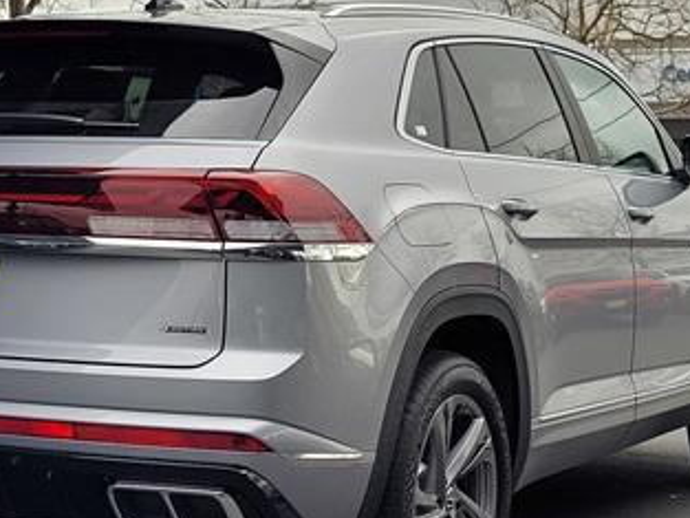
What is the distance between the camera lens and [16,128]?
14.6 ft

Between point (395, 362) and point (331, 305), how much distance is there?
338 mm

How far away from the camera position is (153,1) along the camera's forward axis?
5.17 meters

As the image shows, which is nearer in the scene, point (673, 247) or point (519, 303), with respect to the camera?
point (519, 303)

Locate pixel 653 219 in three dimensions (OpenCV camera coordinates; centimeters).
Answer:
(116, -15, 633)

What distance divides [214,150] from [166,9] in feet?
3.22

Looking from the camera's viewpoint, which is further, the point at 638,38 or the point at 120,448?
the point at 638,38

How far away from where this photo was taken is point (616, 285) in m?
5.94

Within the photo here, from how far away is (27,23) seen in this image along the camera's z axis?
15.3 ft

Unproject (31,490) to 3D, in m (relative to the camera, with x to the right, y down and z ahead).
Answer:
(-0.80, 0.59, 4.21)

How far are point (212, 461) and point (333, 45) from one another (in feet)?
4.36

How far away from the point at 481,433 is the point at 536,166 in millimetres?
1012

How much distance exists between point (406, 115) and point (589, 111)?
1566 millimetres

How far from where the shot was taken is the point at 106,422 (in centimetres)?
410

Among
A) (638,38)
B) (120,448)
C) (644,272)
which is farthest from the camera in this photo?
(638,38)

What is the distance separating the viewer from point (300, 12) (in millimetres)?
5123

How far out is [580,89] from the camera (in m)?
6.29

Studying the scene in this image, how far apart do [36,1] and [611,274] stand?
331 inches

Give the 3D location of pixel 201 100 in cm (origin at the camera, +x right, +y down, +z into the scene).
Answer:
(-38, -42, 441)

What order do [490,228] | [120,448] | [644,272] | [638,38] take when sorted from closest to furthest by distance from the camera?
[120,448] → [490,228] → [644,272] → [638,38]

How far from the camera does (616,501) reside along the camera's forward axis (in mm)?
7190

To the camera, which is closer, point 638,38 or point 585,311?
point 585,311

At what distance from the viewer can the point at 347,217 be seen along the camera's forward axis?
432 cm
